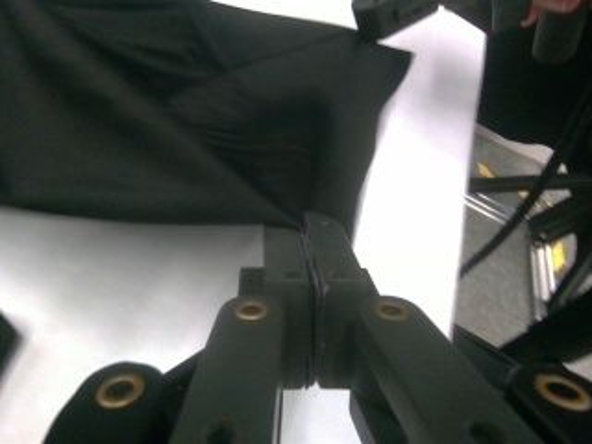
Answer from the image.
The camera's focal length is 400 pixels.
Which lies at the greater depth: the surface at x=117, y=296 or the surface at x=313, y=343?
The surface at x=117, y=296.
Which lies at the greater depth: the surface at x=63, y=369 or the surface at x=400, y=222?
The surface at x=400, y=222.
Which lies at the greater depth: the surface at x=320, y=411 or the surface at x=187, y=409?
The surface at x=320, y=411.
Where along the depth axis is the surface at x=221, y=197, counting from the camera? (in cm)
15.1 cm.
Any idea how far the surface at x=400, y=222 is from the surface at x=221, y=197? (in cm)
10.5 cm.
How far is the surface at x=313, y=343 located from the surface at x=63, y=369? (in cm)
9.1 cm.
What distance separates the surface at x=320, y=411 from the surface at x=187, y=409? (in cm)
11.3 cm.
